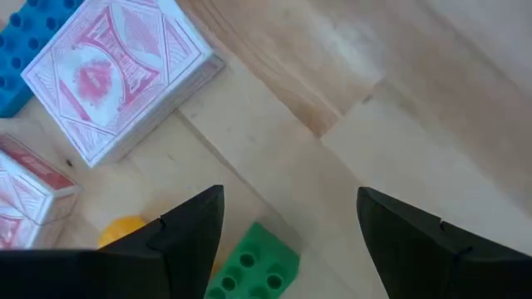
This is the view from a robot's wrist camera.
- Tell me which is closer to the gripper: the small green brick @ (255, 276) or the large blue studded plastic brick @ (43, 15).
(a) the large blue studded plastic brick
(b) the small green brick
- (b)
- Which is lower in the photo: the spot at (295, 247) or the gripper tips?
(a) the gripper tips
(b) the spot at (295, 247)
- (b)
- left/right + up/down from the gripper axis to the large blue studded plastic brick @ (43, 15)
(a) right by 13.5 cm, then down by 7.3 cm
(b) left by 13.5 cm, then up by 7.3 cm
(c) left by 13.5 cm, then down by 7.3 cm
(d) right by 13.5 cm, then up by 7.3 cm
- (b)
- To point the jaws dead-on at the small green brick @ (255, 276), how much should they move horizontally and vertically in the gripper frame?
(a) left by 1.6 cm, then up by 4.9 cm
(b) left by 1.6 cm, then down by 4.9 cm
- (b)
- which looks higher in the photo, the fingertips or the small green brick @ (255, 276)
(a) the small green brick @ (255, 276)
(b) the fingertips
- (b)
